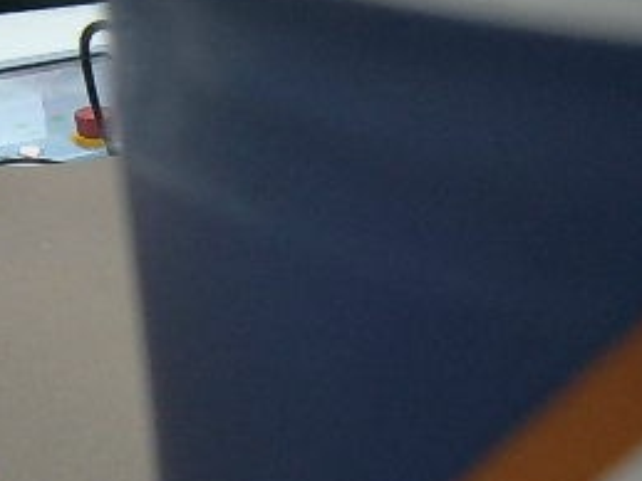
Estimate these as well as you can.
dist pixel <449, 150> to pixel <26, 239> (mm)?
418mm.

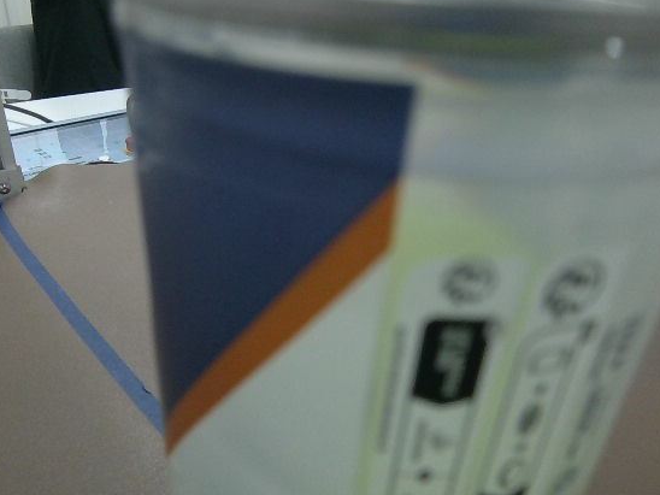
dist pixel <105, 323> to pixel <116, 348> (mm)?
27mm.

